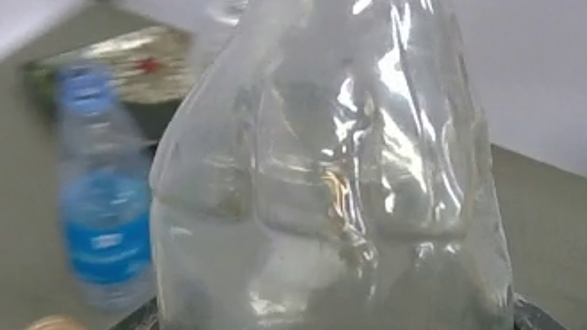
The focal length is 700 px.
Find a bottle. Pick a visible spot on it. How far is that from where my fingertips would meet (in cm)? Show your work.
Where the fingertips would meet: at (341, 298), depth ≈ 14.9 cm
Bottle: at (334, 268), depth ≈ 8.7 cm
Forward = object depth - fingertip depth = 8.7 - 14.9 = -6.2 cm
Right of the fingertips ≈ -0.1 cm
Down from the fingertips ≈ -1.2 cm
Total distance = √(forward² + right² + down²) = √((-6.2)² + (-0.1)² + (-1.2)²) = 6.3 cm
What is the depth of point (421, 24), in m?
0.095
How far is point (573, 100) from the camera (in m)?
0.780
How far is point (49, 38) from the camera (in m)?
0.863
